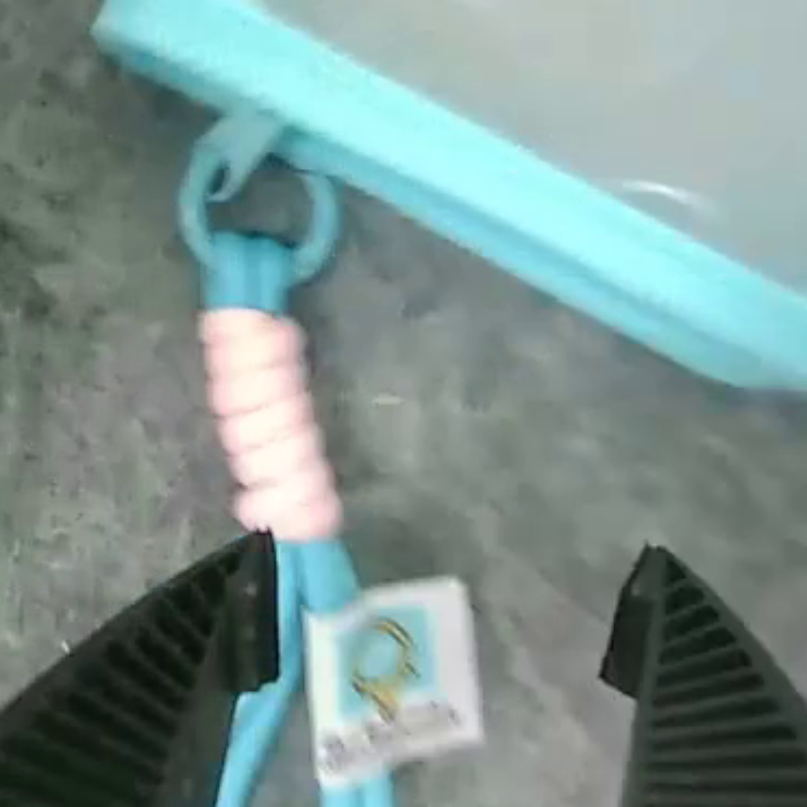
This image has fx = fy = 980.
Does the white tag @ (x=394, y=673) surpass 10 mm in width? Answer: yes
